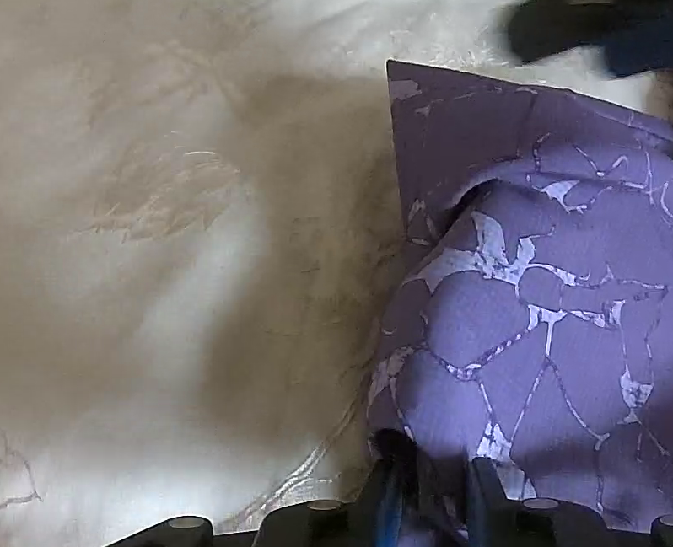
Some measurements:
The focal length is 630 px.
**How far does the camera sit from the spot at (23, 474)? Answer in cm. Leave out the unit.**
14.9

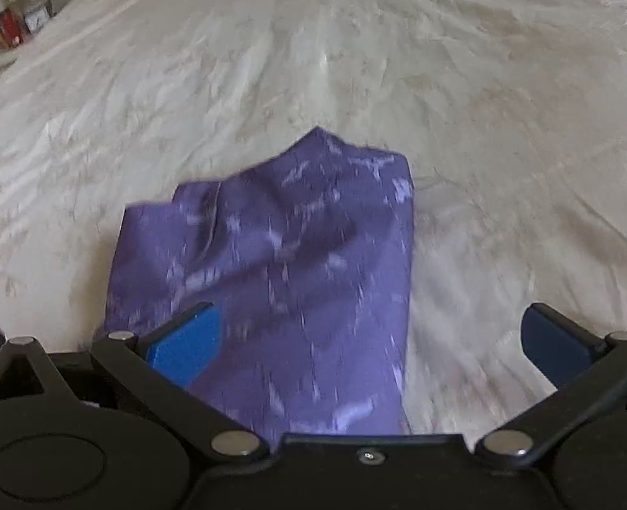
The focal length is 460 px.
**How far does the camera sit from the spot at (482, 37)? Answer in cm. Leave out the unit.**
50.2

